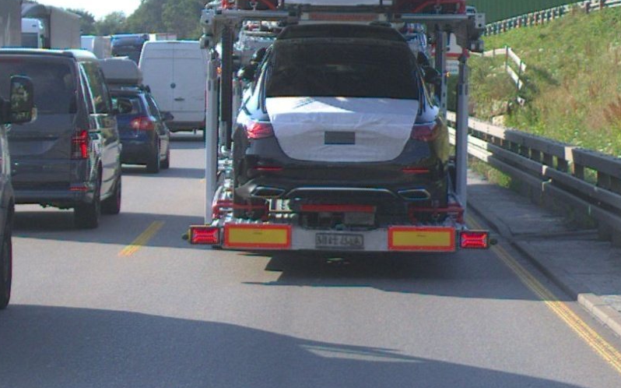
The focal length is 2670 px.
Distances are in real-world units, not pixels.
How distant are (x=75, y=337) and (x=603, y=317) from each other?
401 cm

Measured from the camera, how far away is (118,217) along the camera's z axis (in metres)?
29.3

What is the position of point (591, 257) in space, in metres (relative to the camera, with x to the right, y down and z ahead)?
(2.60, 0.58, 24.63)

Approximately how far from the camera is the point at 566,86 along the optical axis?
226ft

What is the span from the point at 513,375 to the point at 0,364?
9.79ft

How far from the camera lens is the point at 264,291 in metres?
21.3

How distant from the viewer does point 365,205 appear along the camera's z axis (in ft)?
77.0

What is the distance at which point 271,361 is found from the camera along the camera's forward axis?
1599 centimetres

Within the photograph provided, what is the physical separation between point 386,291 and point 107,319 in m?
3.62

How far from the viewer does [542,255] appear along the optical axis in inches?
1018

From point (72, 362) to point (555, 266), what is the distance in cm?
936

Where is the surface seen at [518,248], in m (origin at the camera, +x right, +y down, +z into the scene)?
(2.07, 0.54, 26.47)

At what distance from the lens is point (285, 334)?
1769cm

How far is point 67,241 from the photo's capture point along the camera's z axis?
88.7ft

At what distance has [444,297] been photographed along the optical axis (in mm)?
21030

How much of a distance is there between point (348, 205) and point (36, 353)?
7.64 m

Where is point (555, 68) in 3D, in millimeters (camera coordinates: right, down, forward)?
(6589, -3342, 71717)
